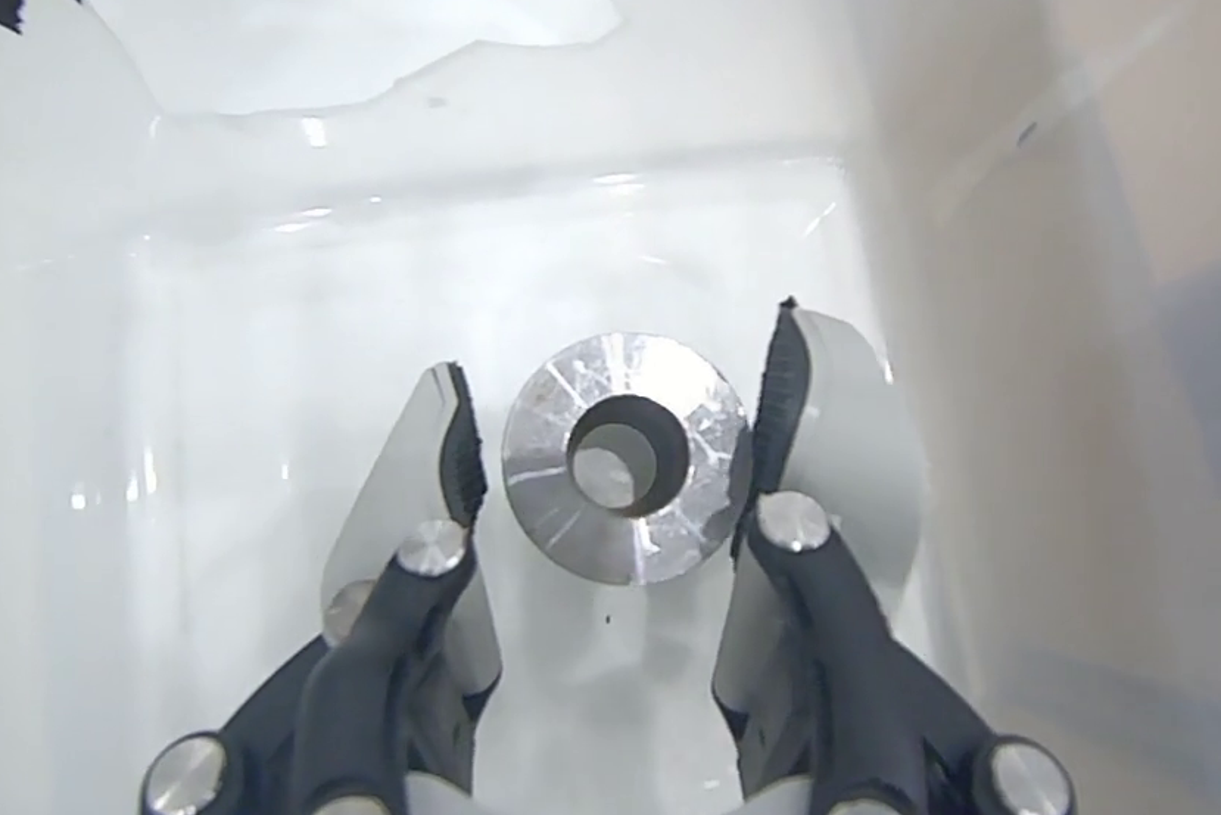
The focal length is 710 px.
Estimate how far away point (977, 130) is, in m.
0.121
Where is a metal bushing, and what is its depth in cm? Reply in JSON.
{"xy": [628, 436], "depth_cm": 11.0}
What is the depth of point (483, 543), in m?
0.149
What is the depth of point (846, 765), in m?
0.063
